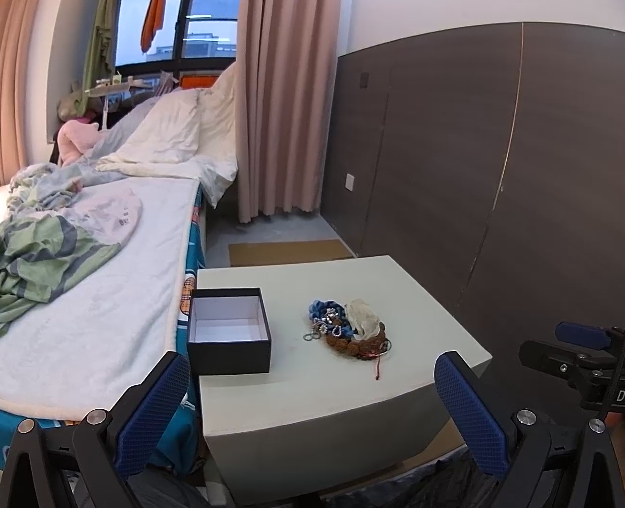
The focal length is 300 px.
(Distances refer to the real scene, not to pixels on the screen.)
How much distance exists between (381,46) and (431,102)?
551 millimetres

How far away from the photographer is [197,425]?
11.86 inches

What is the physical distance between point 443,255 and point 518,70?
70.1 cm

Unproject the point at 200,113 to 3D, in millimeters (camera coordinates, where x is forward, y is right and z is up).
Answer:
(1667, -720, 919)

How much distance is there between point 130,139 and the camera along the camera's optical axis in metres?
1.425

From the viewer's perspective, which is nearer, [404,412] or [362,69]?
[404,412]

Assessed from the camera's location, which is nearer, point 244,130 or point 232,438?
point 232,438

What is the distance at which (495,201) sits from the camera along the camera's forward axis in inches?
29.67

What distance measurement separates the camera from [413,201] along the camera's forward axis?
115.8 centimetres

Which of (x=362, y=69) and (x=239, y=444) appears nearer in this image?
(x=239, y=444)

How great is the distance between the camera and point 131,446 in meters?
0.061

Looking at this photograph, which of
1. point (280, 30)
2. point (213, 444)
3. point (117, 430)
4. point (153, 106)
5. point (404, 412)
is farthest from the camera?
point (153, 106)

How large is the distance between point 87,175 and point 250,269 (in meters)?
1.136

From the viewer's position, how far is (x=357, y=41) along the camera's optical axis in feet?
4.986

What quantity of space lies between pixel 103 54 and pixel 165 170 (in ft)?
5.101

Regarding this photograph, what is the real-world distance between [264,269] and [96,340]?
1.162ft

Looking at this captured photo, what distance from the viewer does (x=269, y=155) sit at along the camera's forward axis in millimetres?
1768

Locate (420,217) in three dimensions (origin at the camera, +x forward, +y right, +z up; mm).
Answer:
(1119, 432, 147)

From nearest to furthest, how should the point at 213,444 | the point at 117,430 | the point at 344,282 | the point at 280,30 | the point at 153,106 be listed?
the point at 117,430 → the point at 213,444 → the point at 344,282 → the point at 280,30 → the point at 153,106

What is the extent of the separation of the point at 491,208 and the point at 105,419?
3.129ft

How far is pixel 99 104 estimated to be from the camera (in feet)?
5.067

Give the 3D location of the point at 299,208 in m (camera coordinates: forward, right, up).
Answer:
(2.272, -0.100, 0.351)

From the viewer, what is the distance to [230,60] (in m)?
2.285
